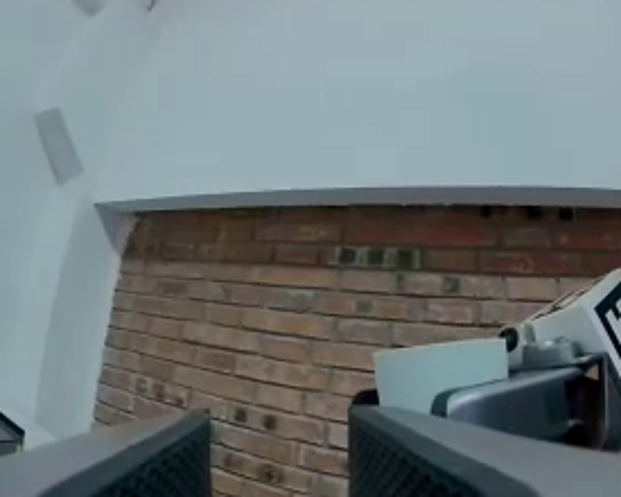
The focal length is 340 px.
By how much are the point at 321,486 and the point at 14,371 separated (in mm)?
897

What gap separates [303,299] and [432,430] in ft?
2.309

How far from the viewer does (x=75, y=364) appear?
2.705ft

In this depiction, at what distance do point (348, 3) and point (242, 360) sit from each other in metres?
1.012

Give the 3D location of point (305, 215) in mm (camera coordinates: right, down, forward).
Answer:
(-11, -83, 853)

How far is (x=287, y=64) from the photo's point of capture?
840 millimetres

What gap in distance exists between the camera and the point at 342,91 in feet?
2.517

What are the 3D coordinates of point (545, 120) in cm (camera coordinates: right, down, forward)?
(49.2, -26.5, 62.0)

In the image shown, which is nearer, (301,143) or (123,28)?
(301,143)

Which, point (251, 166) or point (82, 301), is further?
point (82, 301)

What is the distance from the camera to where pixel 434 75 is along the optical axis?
716 mm

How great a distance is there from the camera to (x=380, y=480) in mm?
97

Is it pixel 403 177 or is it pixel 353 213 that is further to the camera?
pixel 353 213

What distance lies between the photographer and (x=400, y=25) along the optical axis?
784 mm

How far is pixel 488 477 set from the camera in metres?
0.065

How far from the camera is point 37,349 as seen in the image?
74.1 centimetres

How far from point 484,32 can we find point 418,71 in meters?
0.212

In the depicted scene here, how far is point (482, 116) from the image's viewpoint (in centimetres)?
65.9

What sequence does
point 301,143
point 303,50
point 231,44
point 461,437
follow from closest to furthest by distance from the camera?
point 461,437, point 301,143, point 303,50, point 231,44

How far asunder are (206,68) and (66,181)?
0.553 m

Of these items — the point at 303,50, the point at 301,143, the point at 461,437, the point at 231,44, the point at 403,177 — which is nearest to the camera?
the point at 461,437

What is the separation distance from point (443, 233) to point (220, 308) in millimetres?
571

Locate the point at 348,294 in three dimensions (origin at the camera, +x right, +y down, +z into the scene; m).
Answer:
(0.087, 0.105, 0.766)
